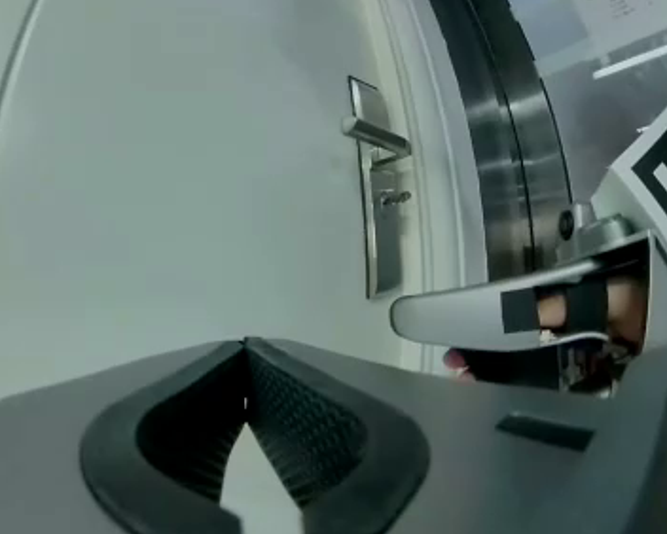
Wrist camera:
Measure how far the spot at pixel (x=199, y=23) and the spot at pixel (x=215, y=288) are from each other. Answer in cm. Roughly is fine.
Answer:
30
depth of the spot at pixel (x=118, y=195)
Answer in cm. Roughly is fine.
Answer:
19
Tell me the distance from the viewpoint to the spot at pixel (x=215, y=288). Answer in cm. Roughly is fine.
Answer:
26
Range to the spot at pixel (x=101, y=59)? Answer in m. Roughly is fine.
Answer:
0.16
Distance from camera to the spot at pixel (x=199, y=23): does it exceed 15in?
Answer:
no
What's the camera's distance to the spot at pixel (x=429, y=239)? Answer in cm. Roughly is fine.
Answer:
46
